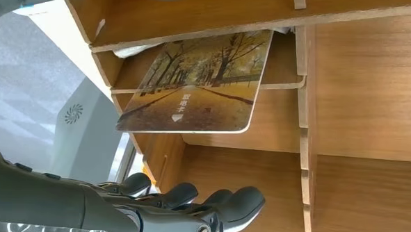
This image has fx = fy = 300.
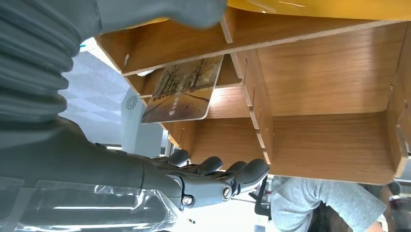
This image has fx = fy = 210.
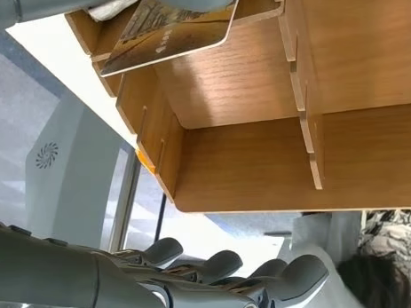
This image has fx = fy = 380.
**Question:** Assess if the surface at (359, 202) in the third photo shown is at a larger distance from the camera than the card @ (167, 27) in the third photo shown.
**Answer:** Yes.

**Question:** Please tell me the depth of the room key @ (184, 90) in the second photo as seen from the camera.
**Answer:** Roughly 140 millimeters.

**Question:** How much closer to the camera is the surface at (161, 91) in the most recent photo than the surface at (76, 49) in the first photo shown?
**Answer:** 53 millimeters.

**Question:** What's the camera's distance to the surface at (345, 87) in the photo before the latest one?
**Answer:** Roughly 168 millimeters.

